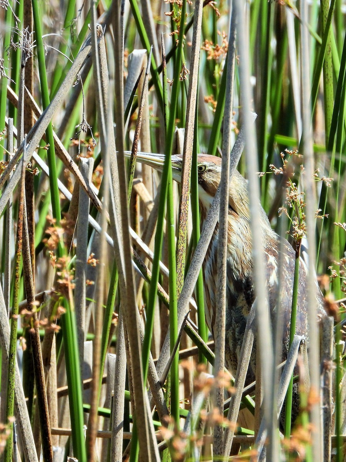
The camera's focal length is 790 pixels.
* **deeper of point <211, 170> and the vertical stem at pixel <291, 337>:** Point <211, 170>.
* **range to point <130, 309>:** 86 cm.
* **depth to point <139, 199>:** 151 cm.
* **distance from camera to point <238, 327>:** 141 cm.
